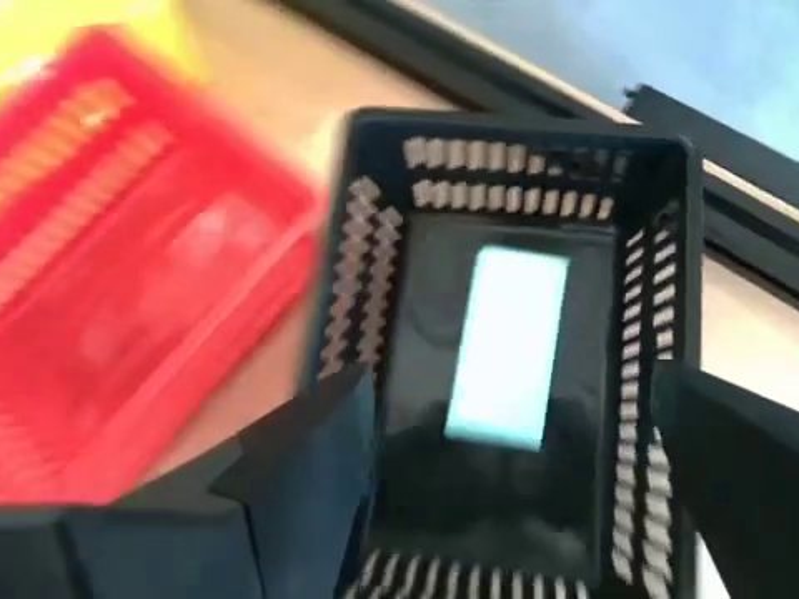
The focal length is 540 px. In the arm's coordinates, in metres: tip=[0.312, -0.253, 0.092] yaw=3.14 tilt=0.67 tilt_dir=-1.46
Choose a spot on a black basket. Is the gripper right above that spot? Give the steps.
Black basket: at (550, 177)
Going straight down, the gripper lands at: (515, 425)
Error right in the image ≈ 0.015 m
Error up in the image ≈ 0.090 m
Image right, in the arm's axes = (cos(yaw), sin(yaw)) = (cos(3.14), sin(3.14)) = (-1.000, 0.002)
Image up, in the arm's axes = (-sin(yaw), cos(yaw)) = (-0.002, -1.000)
Move = error right × image right + error up × image up = 0.015 × (-1.000, 0.002) + 0.090 × (-0.002, -1.000) = (-0.015, -0.090) m
New position = tip + move = (0.312, -0.253) + (-0.015, -0.090) = (0.297, -0.343) m
Distance to move = √((-0.015)² + (-0.090)²) = 0.091 m
Lined up (within 0.02 m)? 0.091 ≥ 0.02, so no
